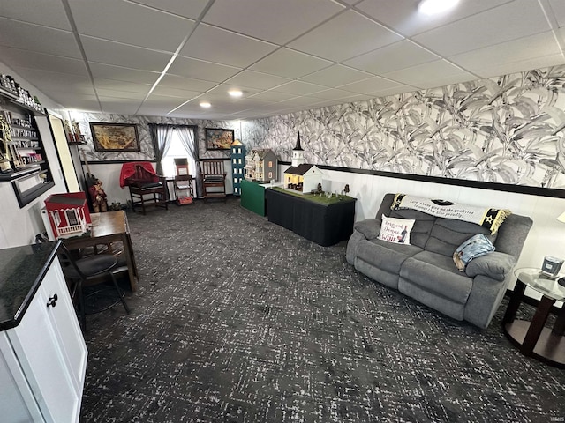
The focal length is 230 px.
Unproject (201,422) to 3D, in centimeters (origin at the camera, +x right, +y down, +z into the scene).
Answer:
(-48, 125, 139)

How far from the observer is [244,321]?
220 cm

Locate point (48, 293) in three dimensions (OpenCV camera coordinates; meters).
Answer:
(-1.18, 0.42, 1.19)

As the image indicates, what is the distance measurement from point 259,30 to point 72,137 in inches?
184

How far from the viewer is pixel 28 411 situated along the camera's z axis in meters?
0.90

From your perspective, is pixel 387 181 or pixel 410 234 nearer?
pixel 410 234

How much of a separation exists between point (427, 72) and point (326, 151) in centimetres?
233

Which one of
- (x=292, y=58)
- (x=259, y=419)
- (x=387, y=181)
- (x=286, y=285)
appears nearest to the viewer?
(x=259, y=419)

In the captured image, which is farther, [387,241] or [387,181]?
[387,181]

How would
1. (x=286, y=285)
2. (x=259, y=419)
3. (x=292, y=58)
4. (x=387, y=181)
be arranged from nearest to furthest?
1. (x=259, y=419)
2. (x=292, y=58)
3. (x=286, y=285)
4. (x=387, y=181)

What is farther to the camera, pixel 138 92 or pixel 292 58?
pixel 138 92

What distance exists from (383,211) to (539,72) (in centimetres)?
197

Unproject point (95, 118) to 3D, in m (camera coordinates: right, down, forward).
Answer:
(-4.26, -2.12, 5.36)

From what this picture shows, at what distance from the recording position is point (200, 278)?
289 cm

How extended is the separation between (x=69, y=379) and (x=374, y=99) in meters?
4.32

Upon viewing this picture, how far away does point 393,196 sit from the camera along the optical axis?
3336 mm

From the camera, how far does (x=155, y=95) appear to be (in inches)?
134

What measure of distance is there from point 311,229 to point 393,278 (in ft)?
5.35

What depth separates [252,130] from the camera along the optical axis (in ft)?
22.2

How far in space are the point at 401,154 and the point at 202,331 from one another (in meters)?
3.33

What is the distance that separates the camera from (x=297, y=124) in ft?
16.8

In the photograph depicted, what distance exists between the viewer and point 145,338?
197 centimetres

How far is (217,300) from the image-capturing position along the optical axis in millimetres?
2488
